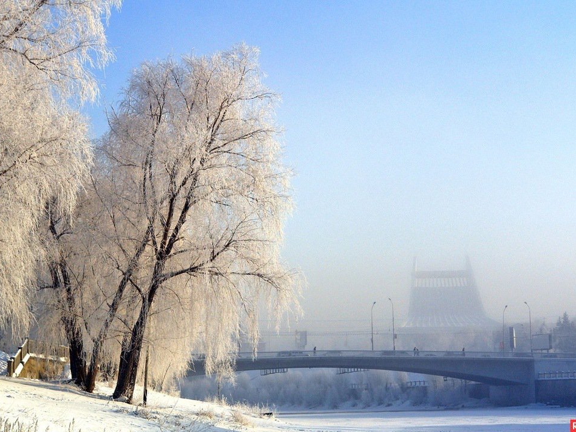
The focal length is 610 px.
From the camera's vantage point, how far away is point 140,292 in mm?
18492

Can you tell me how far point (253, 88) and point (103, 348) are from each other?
9650 millimetres

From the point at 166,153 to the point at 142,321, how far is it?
513 centimetres

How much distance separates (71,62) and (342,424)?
2703 cm

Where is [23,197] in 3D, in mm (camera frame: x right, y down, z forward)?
(-5590, -393, 12907)

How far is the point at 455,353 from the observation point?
2833 inches

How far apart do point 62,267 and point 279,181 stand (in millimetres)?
7968

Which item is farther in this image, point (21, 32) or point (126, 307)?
point (126, 307)

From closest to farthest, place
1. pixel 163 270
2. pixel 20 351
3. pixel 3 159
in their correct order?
pixel 3 159 < pixel 163 270 < pixel 20 351

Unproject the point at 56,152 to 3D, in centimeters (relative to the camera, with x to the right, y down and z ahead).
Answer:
(-507, -138, 1335)

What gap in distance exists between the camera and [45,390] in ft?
58.2

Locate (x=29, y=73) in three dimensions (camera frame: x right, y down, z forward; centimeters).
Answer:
(-556, -306, 1313)

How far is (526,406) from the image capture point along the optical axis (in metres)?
61.2

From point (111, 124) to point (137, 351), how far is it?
24.0 ft

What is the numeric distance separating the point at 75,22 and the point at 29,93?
2.10m

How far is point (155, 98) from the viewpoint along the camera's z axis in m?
19.4

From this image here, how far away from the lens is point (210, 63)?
63.9 ft

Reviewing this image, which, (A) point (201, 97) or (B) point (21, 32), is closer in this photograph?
(B) point (21, 32)

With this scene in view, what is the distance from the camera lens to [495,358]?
222 ft

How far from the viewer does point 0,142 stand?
1225 centimetres

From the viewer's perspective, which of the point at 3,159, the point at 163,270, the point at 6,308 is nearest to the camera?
the point at 3,159

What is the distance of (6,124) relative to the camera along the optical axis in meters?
12.0
